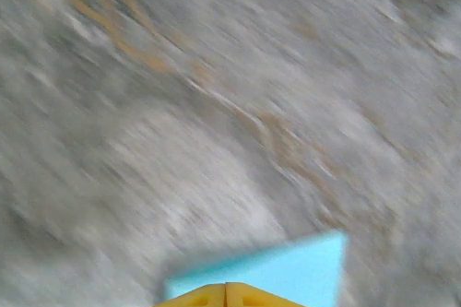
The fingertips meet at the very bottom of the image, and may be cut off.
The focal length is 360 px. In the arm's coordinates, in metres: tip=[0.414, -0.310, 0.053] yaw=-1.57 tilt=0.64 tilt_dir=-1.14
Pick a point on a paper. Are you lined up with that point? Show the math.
Paper: at (288, 272)
Where the gripper would land if it went straight down: (165, 254)
Error right in the picture ≈ 0.058 m
Error up in the picture ≈ -0.023 m
Picture right, in the arm's axes = (cos(yaw), sin(yaw)) = (cos(-1.57), sin(-1.57)) = (0.001, -1.000)
Picture up, in the arm's axes = (-sin(yaw), cos(yaw)) = (1.000, 0.001)
Move = error right × picture right + error up × picture up = 0.058 × (0.001, -1.000) + (-0.023) × (1.000, 0.001) = (-0.023, -0.058) m
New position = tip + move = (0.414, -0.310) + (-0.023, -0.058) = (0.391, -0.368) m
Distance to move = √((-0.023)² + (-0.058)²) = 0.062 m
Lined up (within 0.02 m)? 0.062 ≥ 0.02, so no
